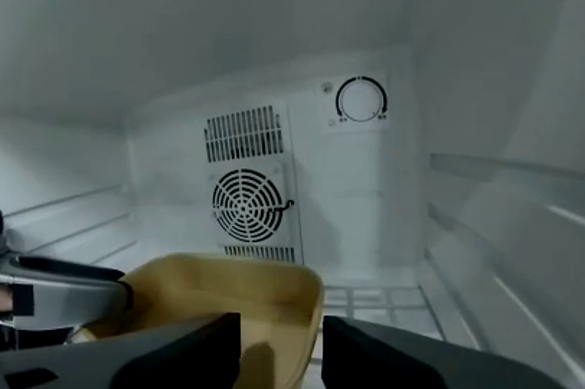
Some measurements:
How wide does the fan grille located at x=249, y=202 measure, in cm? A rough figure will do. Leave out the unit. 8
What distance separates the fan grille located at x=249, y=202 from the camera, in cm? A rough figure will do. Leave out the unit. 22
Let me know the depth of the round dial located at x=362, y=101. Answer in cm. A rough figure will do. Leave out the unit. 18
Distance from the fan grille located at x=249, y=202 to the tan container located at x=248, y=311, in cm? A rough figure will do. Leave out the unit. 11
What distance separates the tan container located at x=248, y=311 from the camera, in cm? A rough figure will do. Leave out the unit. 15
